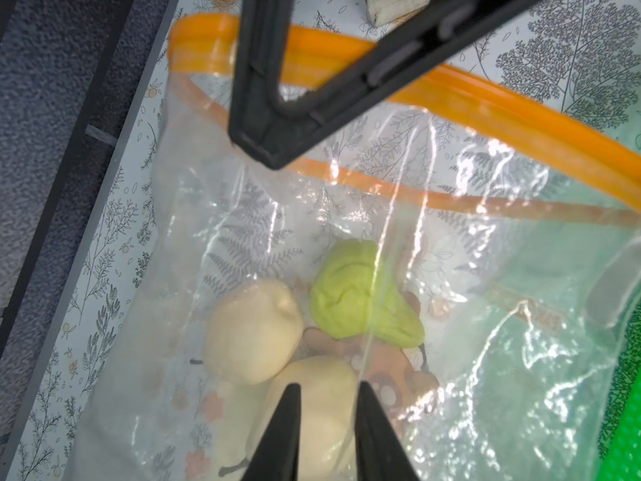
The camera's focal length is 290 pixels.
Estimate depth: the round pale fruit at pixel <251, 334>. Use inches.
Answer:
Around 7.9 in
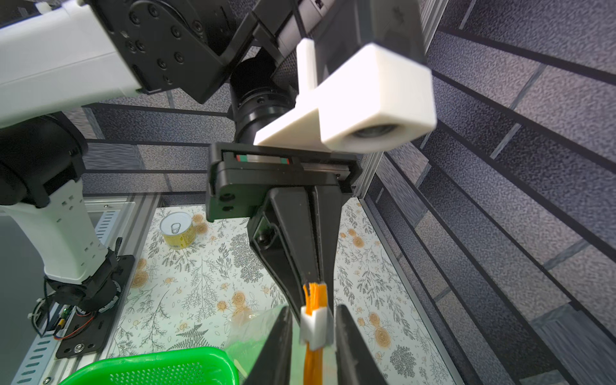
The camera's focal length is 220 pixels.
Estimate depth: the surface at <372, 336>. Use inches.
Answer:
Around 20.7 in
